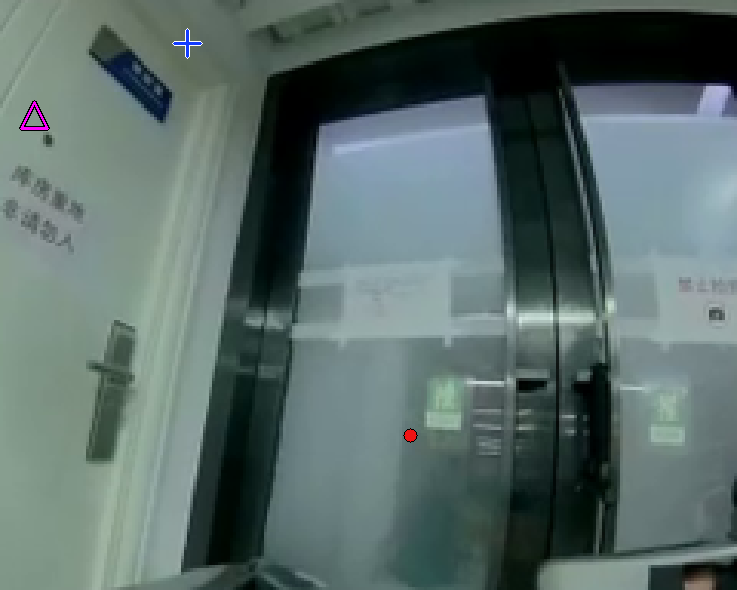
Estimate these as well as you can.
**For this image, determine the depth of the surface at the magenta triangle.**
~675 mm

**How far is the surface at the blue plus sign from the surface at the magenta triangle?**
~611 mm

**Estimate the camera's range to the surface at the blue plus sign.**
~1128 mm

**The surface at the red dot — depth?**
~1106 mm

